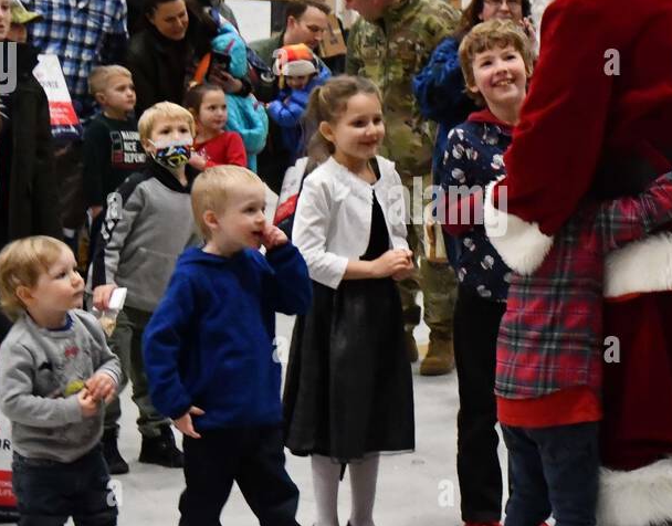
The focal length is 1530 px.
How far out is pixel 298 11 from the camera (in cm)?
792

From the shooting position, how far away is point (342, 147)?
4.08m

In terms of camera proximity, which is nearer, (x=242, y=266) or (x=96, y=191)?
(x=242, y=266)

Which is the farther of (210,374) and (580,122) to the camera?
(210,374)

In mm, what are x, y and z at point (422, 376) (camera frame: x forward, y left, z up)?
(6691, -380, -496)

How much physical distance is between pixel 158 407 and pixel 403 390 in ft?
2.80

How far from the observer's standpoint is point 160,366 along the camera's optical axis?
11.7 feet

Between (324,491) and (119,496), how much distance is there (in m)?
0.95

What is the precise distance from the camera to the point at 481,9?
4.67m

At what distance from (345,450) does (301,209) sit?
25.5 inches

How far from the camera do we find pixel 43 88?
5.45 metres

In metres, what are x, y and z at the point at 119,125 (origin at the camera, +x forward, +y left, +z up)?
(5.86, 0.81, 0.52)

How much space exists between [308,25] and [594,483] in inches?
190

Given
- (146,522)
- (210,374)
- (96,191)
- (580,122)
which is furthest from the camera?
(96,191)

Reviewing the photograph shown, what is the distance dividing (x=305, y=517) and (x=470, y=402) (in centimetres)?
72

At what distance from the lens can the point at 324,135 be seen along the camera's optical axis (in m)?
4.14

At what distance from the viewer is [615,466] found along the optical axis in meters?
3.21

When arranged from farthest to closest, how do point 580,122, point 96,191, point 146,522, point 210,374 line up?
point 96,191, point 146,522, point 210,374, point 580,122

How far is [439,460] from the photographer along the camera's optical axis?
527 centimetres

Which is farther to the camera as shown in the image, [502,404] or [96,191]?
[96,191]

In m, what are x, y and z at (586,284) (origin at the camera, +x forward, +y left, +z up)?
(3.16, -0.52, -0.04)

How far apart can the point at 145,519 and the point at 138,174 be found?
123cm

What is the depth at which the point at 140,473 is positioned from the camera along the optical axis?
5.15 m
